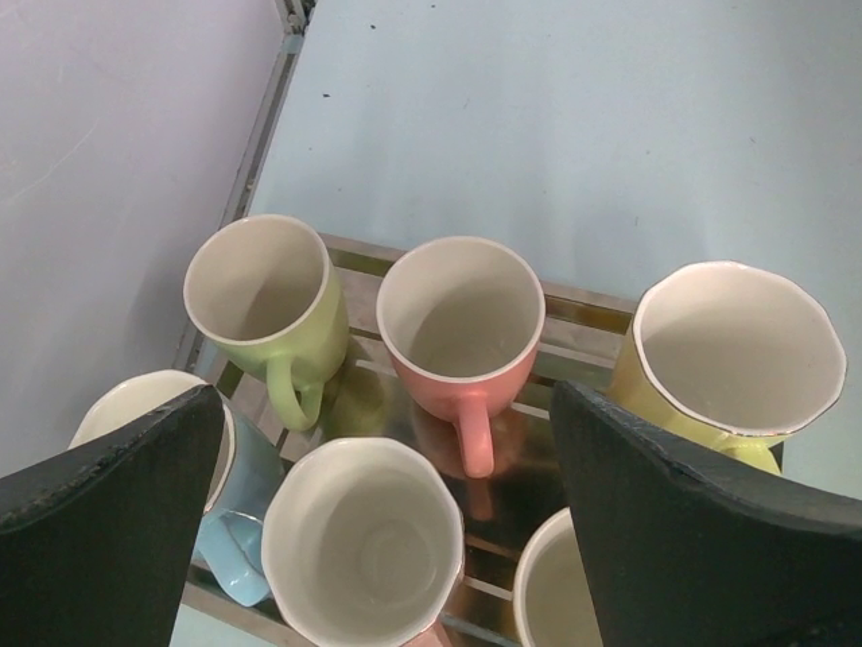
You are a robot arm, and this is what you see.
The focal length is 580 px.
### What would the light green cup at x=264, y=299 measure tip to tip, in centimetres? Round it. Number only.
11

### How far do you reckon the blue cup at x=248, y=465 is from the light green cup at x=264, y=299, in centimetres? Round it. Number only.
14

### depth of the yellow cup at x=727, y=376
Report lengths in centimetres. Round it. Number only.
30

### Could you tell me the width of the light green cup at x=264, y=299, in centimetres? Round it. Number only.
7

